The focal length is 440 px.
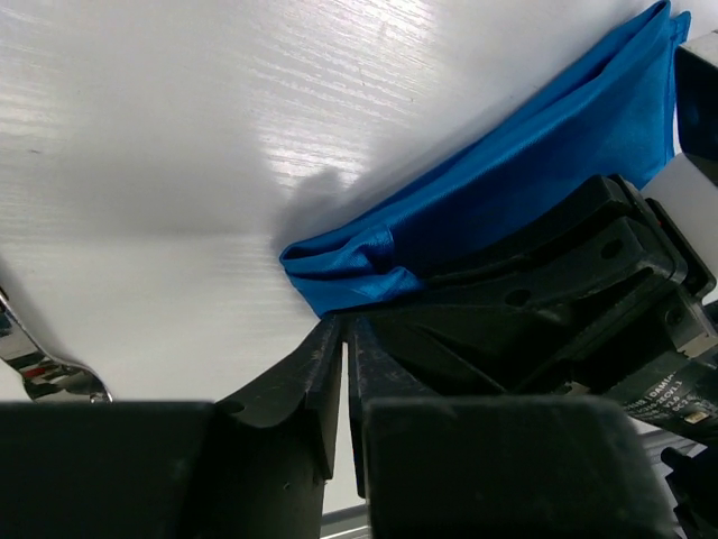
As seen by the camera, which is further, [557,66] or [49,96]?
[557,66]

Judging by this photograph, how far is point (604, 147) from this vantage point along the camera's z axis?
0.678ft

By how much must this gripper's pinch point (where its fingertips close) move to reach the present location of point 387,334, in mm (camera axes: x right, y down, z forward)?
(16, 7, 28)

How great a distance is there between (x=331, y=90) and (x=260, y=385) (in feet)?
0.34

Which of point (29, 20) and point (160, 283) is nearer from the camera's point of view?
point (29, 20)

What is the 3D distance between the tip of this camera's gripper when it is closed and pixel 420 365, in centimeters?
4.5

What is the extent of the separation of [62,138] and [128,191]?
0.073 ft

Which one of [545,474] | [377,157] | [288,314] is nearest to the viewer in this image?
[545,474]

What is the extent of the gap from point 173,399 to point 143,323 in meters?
0.05

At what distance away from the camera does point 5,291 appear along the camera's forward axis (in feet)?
0.46

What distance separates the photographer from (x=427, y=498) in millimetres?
31

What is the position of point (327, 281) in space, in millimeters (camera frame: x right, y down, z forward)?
(-14, 2, 174)

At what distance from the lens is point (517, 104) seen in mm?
179

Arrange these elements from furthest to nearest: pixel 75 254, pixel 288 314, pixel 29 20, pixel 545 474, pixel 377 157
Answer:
1. pixel 288 314
2. pixel 377 157
3. pixel 75 254
4. pixel 29 20
5. pixel 545 474

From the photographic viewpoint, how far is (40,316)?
15.1 centimetres

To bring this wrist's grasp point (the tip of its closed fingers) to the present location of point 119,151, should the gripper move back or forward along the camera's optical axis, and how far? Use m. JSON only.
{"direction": "back", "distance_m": 0.019}

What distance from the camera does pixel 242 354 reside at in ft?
0.66

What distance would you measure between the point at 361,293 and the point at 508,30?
11.1 centimetres

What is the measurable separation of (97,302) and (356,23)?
0.13 metres

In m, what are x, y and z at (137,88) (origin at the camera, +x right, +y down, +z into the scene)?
(-0.064, -0.053, 0.123)

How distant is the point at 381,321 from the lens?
0.17 meters

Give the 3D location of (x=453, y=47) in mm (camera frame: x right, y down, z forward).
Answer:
(32, -80, 154)

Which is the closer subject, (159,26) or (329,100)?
(159,26)

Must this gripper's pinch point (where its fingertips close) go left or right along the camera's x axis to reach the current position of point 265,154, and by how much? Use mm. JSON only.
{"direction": "left", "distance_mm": 27}

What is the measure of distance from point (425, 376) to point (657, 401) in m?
0.09

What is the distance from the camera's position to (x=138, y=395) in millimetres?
189

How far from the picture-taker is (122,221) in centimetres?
14.4
